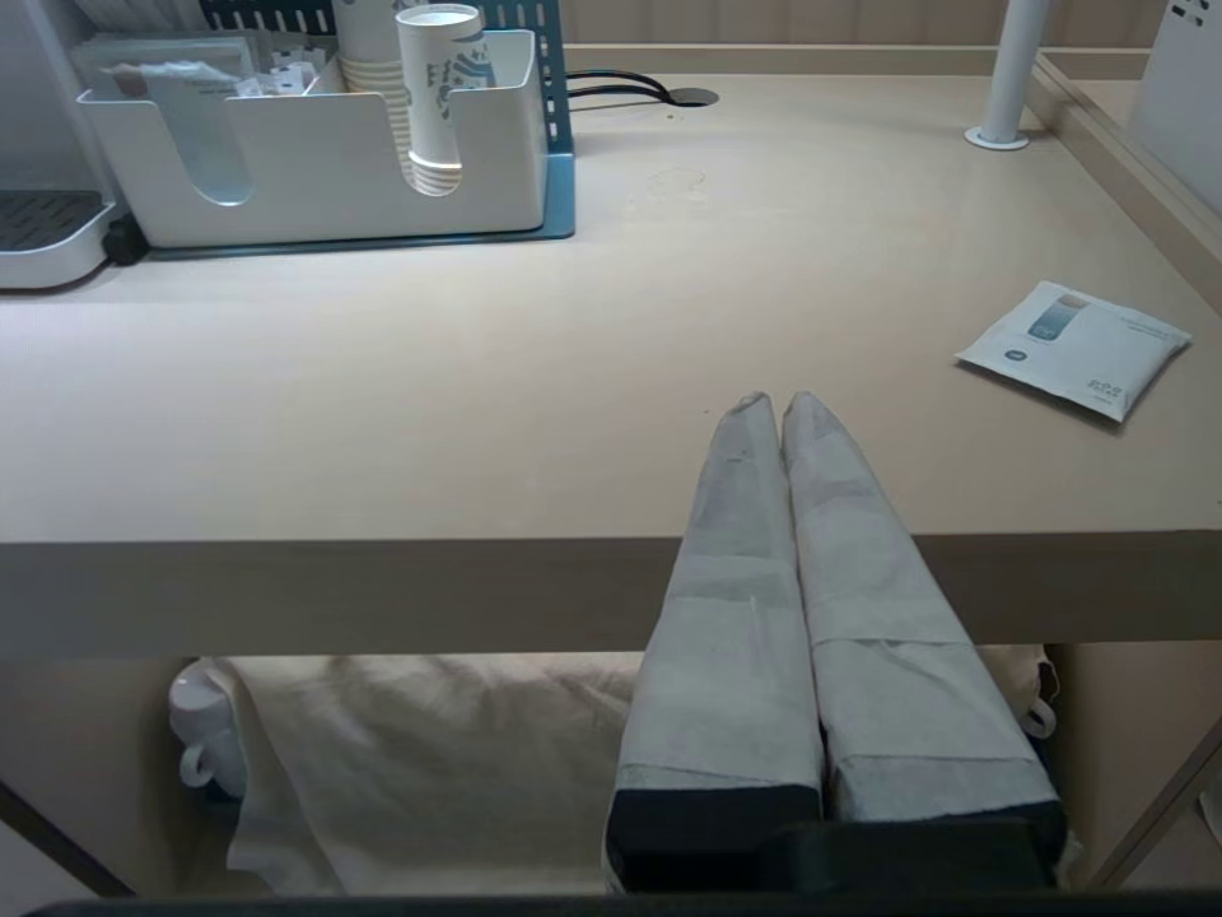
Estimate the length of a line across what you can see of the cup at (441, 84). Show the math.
True span ≈ 5.6 cm
Edges: (407, 89), (494, 77)
Span in the image = √((494 − 407)² + (89 − 77)²) = 88 px
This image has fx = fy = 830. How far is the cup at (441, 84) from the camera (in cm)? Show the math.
Distance = focal length × true span / span in the image = 830 × 5.6 / 88 = 52.8 cm
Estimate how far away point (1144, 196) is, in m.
0.619
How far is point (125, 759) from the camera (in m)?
0.657
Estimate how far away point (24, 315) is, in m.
0.519
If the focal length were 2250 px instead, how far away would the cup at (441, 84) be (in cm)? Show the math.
Distance = focal length × true span / span in the image = 2250 × 5.6 / 88 = 143.2 cm
